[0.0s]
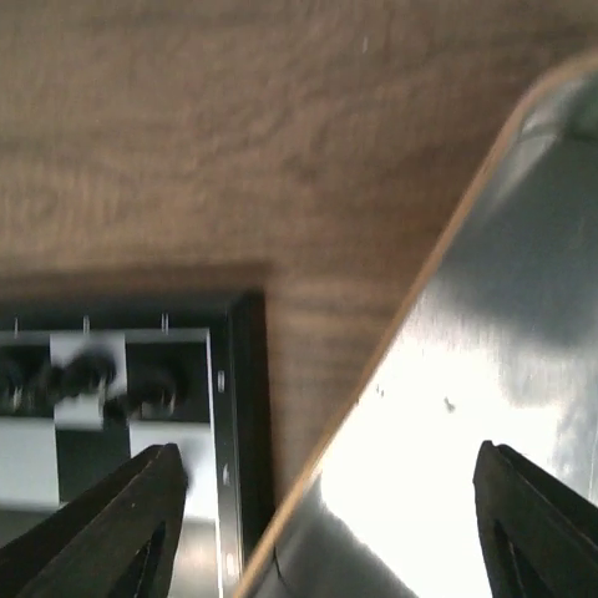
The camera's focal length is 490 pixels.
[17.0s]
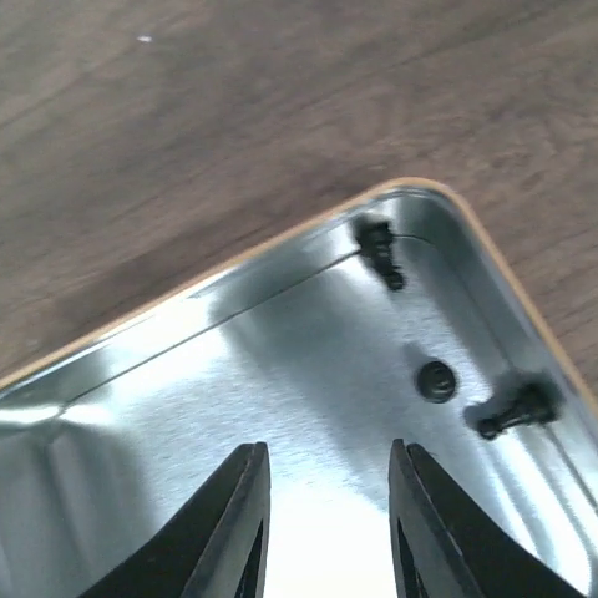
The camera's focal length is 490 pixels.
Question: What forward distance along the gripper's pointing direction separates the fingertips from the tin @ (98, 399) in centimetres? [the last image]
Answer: 9.5 centimeters from the fingertips.

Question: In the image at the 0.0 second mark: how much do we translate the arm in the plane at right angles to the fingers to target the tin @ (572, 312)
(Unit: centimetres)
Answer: That's 7.7 centimeters to the right and 0.3 centimeters up.

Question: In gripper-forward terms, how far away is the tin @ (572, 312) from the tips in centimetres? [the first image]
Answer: Around 6.5 centimeters to go.

